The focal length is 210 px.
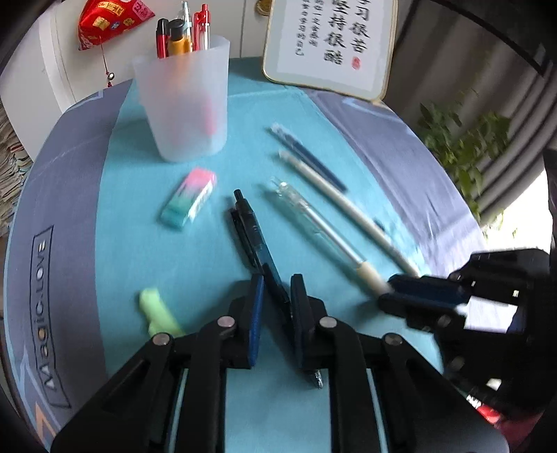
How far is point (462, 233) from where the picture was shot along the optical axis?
17.5 cm

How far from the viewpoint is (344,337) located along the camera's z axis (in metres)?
0.07

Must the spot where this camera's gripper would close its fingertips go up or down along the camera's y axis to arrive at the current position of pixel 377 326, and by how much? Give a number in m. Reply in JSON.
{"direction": "down", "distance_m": 0.031}

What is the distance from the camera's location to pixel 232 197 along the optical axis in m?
0.15

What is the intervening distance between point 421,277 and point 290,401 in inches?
4.42

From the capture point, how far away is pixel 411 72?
508 mm

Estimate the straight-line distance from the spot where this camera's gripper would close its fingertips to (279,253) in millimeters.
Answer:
19

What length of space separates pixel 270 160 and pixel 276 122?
60mm

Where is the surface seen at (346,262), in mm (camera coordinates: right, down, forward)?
(46, 24, 141)

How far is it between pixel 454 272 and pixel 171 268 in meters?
0.18

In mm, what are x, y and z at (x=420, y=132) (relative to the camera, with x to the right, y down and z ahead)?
(345, -234, 402)

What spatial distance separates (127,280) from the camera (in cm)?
11.1

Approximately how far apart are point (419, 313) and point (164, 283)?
154 millimetres

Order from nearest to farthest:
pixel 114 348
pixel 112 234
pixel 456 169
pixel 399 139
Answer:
pixel 114 348 → pixel 112 234 → pixel 399 139 → pixel 456 169

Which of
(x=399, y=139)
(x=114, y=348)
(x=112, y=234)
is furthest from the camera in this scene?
(x=399, y=139)

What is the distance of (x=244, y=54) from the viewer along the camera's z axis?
0.45m

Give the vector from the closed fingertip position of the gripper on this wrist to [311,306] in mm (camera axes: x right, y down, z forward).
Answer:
(15, 1, -38)

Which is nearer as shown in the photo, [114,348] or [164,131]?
[114,348]

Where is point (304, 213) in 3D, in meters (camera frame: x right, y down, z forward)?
(0.017, -0.010, 0.148)

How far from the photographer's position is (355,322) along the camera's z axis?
0.12 meters

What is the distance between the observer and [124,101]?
0.21 meters

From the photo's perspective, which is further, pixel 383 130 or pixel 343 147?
pixel 383 130

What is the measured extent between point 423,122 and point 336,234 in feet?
1.63

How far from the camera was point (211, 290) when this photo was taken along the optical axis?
0.12 m

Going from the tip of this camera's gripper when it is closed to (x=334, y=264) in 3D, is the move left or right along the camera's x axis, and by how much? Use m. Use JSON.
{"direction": "right", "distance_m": 0.037}

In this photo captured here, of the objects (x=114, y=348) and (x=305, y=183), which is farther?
(x=305, y=183)

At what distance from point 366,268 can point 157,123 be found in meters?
0.18
